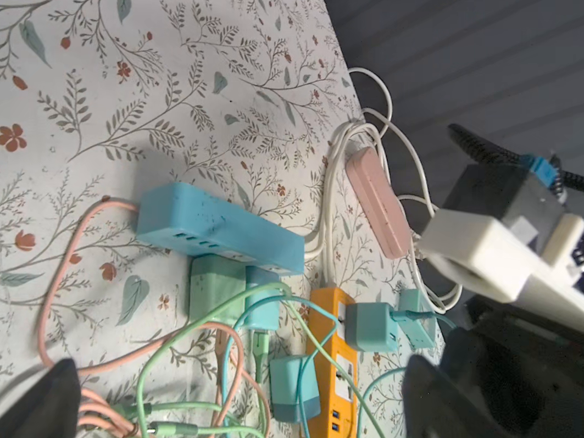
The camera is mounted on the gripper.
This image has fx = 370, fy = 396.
Query: How much higher or lower than the tool line is the orange power strip, as seen by the wrist camera? In centimetres, please. Number only. Positive means up.
Result: -26.1
Query: Camera view: the orange power strip left or right of the gripper?
Result: right
Query: How far ahead of the fingertips, in the direction they point, is the orange power strip? In centimetres, please. Number only.
Result: 13.5
